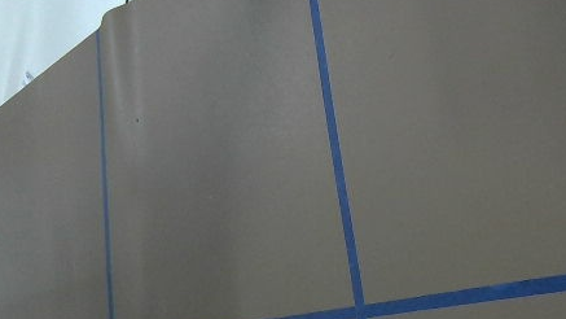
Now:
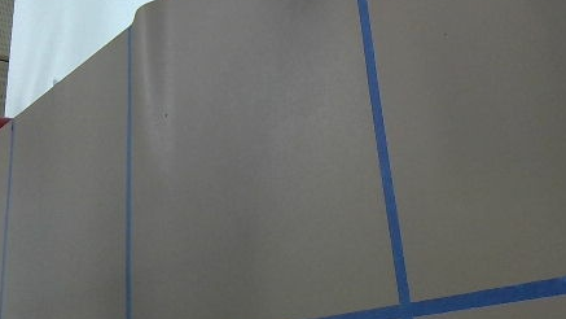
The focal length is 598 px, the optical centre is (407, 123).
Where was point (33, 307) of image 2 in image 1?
[19, 301]
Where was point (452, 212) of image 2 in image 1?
[400, 222]
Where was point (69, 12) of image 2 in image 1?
[38, 4]
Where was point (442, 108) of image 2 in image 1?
[389, 125]
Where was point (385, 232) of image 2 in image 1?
[341, 240]
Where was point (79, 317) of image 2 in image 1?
[64, 311]
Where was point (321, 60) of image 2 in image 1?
[280, 74]
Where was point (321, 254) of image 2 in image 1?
[285, 258]
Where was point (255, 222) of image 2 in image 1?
[224, 226]
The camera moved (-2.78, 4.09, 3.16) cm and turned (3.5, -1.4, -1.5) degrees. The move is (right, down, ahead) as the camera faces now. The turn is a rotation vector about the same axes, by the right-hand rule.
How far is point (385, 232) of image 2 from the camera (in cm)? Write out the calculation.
Same point in image 1: (341, 240)
Lens distortion: small
With the camera's turn undone = (341, 240) rotated by (-3.5, 1.4, 1.5) degrees = (351, 276)
Shift in y = 276 − 232 = 44 px
Pixels from centre = 276 − 123 = 153 px
Depth = (focal length × move down − pixels from centre × move ahead) / shift = (598 × 4.09 − 153 × 3.16) / 44 = (2445.82 − 483.48) / 44 = 1962.34 / 44 = 44.6 cm
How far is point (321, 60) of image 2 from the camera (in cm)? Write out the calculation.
Same point in image 1: (280, 74)
Lens distortion: small
With the camera's turn undone = (280, 74) rotated by (-3.5, 1.4, 1.5) degrees = (296, 108)
Shift in y = 108 − 60 = 48 px
Pixels from centre = 108 − 123 = -15 px
Depth = (focal length × move down − pixels from centre × move ahead) / shift = (598 × 4.09 − (-15) × 3.16) / 48 = (2445.82 − (-47.4)) / 48 = 2493.22 / 48 = 51.9 cm
